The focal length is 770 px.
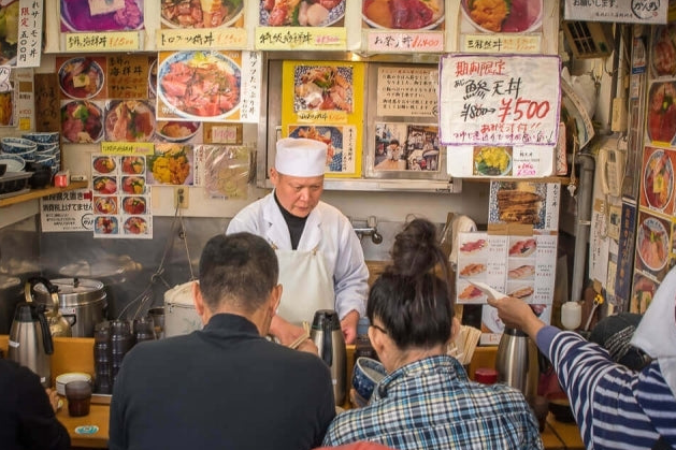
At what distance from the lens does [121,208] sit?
579cm

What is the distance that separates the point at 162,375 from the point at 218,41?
2.10m

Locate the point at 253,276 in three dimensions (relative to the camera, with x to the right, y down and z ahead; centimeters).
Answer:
(-25, 15, 227)

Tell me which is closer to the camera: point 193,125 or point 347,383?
point 347,383

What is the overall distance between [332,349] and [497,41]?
1628mm

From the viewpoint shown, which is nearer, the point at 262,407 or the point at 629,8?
the point at 262,407

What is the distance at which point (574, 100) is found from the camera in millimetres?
4997

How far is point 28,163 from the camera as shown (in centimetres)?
502

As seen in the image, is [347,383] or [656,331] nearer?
[656,331]

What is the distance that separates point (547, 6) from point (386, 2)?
0.75 m

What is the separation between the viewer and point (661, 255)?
3896 millimetres

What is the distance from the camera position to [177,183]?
5764 millimetres

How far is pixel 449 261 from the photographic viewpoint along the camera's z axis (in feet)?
17.8

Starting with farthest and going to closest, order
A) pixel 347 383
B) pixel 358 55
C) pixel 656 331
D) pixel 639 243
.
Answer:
1. pixel 358 55
2. pixel 639 243
3. pixel 347 383
4. pixel 656 331

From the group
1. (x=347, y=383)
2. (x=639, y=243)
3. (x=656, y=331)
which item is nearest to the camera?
(x=656, y=331)

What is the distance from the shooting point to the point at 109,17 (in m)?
3.70

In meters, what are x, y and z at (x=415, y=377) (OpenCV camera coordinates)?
(0.21, 0.41, 2.06)

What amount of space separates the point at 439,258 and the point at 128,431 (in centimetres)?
169

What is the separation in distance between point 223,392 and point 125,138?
13.4ft

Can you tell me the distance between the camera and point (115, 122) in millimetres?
5696

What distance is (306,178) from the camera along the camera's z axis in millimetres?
4302

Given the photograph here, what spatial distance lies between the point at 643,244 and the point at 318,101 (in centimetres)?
239

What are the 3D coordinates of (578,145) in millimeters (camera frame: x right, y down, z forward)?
(1603, -529, 5200)
